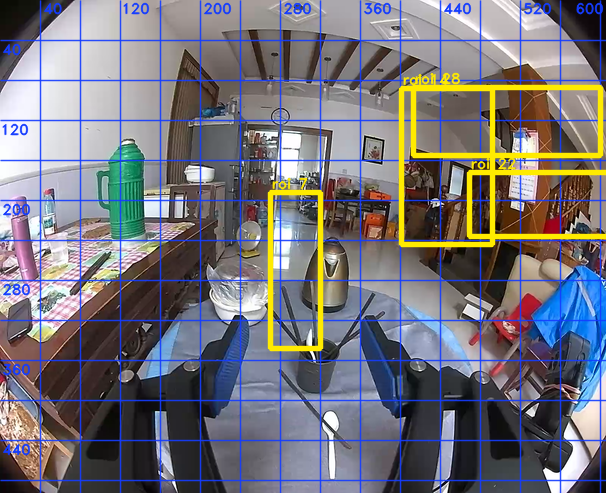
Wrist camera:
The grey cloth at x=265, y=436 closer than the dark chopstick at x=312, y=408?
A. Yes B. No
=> A.
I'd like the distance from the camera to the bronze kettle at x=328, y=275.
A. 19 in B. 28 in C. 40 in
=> B.
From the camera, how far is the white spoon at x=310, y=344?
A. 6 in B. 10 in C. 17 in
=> C.
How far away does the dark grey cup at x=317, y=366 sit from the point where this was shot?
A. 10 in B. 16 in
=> B.
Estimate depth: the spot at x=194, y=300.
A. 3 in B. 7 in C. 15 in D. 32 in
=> D.
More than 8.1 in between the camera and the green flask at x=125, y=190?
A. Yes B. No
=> A.
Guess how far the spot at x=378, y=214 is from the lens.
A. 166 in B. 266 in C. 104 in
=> A.
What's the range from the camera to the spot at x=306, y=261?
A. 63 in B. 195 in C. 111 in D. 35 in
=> C.
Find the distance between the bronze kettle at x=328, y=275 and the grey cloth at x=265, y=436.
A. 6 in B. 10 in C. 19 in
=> C.
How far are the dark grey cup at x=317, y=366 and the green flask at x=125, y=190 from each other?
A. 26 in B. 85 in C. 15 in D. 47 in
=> A.
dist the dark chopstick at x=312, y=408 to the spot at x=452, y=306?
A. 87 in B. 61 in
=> A.
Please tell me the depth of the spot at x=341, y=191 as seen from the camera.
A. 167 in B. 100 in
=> A.
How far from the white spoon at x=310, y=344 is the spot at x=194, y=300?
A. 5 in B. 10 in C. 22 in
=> C.
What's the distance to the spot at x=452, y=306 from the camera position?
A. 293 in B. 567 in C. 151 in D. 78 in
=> D.
